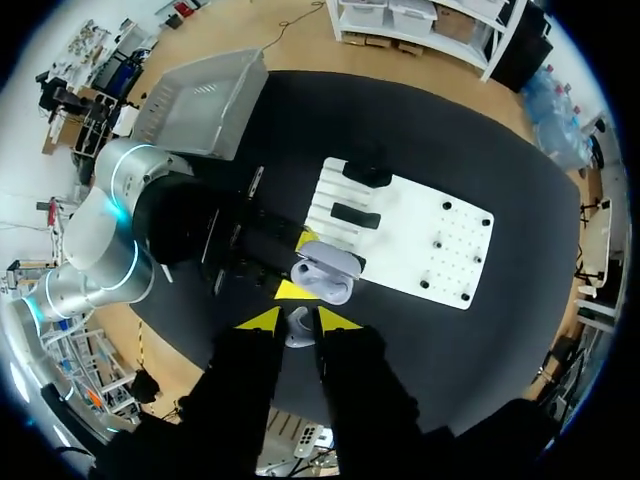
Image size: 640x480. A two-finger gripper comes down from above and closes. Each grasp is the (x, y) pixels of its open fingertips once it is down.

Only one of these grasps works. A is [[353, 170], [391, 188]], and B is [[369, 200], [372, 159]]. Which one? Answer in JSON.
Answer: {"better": "B", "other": "finger_hits_object"}

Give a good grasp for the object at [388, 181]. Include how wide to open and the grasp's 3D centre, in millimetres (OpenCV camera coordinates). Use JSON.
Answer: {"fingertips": [[362, 193], [370, 163]], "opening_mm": 46, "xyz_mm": [84, -78, 287]}

